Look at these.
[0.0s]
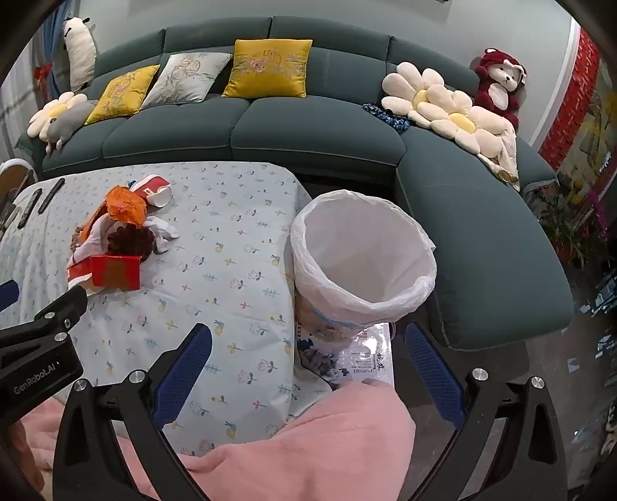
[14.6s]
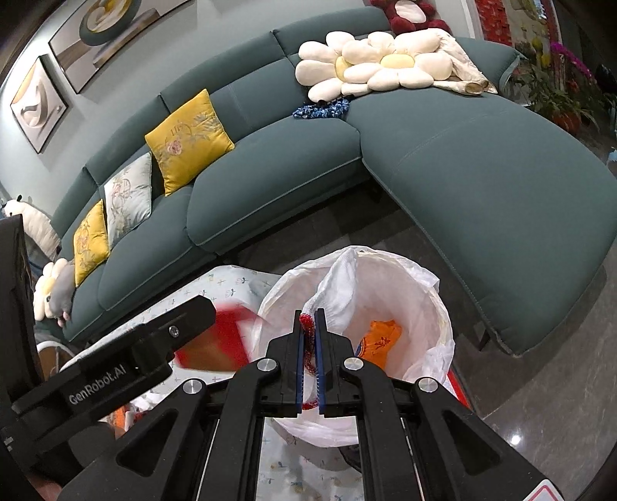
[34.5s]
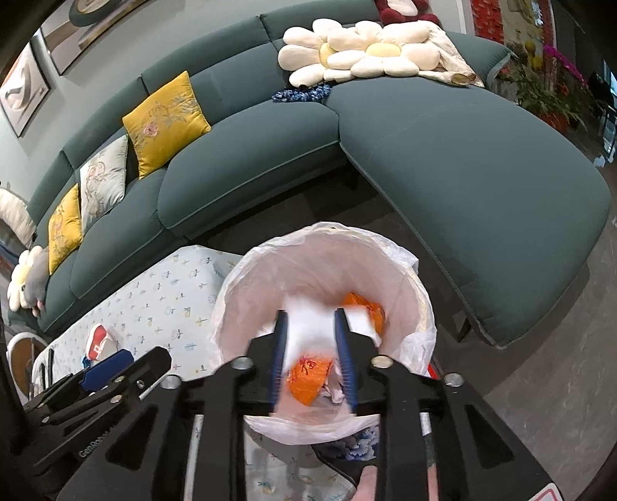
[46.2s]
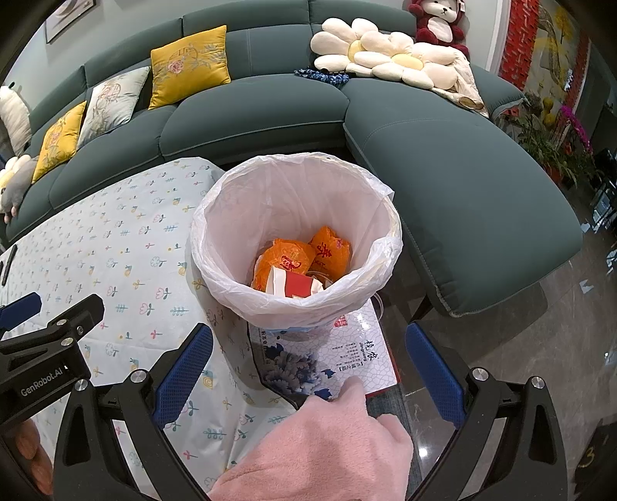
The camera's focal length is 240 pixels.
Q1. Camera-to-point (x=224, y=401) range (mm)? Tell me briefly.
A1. Roughly 202 millimetres.

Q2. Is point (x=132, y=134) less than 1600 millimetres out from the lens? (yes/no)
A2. Yes.

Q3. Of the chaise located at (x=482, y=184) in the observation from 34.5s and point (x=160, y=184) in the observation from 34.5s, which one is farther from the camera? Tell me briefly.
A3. point (x=160, y=184) in the observation from 34.5s

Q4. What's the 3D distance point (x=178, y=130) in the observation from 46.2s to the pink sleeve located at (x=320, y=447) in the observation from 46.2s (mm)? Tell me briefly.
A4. The distance is about 930 millimetres.

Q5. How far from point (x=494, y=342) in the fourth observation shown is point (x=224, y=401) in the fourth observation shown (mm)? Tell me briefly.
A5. ~871 millimetres

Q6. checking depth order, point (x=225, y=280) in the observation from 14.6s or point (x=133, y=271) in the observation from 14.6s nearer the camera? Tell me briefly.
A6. Closer: point (x=225, y=280) in the observation from 14.6s

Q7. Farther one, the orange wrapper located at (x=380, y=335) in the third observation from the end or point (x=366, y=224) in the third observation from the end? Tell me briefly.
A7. Farther: point (x=366, y=224) in the third observation from the end

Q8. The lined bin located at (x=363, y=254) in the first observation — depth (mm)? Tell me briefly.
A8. About 559 millimetres.

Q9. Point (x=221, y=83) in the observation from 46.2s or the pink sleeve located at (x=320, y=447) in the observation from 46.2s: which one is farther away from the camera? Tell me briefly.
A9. Farther: point (x=221, y=83) in the observation from 46.2s

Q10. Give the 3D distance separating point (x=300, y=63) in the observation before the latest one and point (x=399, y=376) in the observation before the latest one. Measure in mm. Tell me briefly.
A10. About 1278 millimetres apart.

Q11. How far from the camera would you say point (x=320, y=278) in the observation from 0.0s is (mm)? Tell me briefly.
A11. The camera is 323 millimetres from point (x=320, y=278) in the observation from 0.0s.

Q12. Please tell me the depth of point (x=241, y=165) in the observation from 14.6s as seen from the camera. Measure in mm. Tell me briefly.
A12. It's 829 millimetres away.

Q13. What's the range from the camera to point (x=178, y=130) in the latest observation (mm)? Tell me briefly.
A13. 665 millimetres or so.

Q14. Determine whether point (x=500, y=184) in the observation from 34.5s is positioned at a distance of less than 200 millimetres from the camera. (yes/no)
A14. No.

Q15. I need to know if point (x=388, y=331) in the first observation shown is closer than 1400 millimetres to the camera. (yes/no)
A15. Yes.

